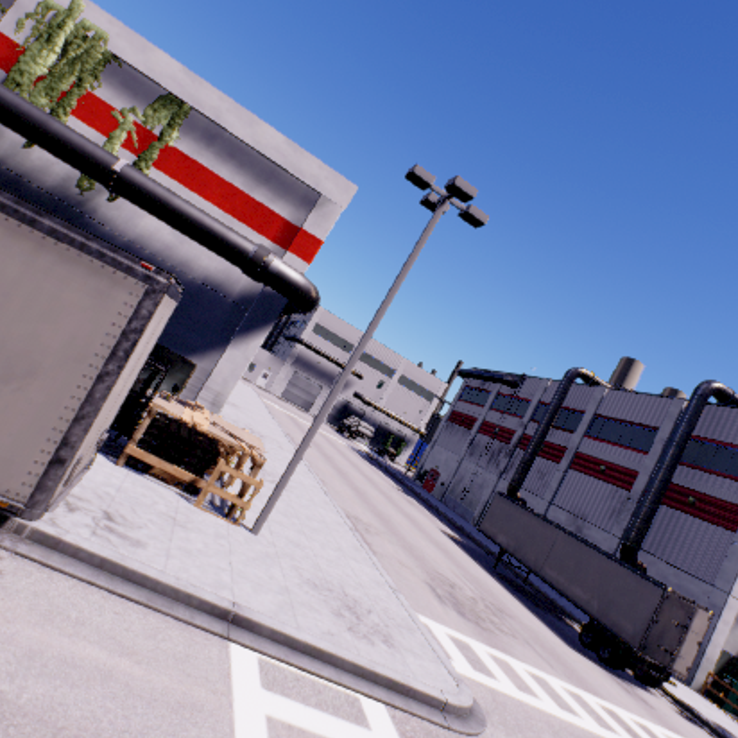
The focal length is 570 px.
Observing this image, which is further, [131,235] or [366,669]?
[131,235]

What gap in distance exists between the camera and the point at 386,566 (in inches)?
769

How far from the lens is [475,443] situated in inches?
2310

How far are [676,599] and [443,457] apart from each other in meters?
41.0

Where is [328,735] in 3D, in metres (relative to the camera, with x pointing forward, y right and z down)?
(8.20, -0.51, 4.96)

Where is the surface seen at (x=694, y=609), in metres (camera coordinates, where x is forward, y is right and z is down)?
(22.31, 12.77, 9.34)

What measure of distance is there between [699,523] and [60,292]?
35103 millimetres

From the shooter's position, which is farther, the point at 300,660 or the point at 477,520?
the point at 477,520

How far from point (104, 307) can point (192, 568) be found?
19.3 ft

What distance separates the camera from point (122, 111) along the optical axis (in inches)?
751

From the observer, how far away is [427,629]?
46.5 ft

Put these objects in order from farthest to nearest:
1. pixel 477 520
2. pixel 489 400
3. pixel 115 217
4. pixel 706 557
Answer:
pixel 489 400 > pixel 477 520 > pixel 706 557 > pixel 115 217

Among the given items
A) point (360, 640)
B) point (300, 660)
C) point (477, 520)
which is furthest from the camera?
point (477, 520)

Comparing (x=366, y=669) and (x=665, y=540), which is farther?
(x=665, y=540)

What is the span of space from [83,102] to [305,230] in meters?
8.14

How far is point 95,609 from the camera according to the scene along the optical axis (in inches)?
320

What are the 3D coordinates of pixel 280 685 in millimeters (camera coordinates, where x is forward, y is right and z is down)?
(8784, -1254, 4581)

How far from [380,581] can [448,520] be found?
3119 centimetres

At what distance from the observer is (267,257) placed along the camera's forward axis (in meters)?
19.1

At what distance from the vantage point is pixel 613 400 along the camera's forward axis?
142ft

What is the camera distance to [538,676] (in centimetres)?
1670

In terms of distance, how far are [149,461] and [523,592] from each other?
24154 millimetres

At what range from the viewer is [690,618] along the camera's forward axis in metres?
22.3
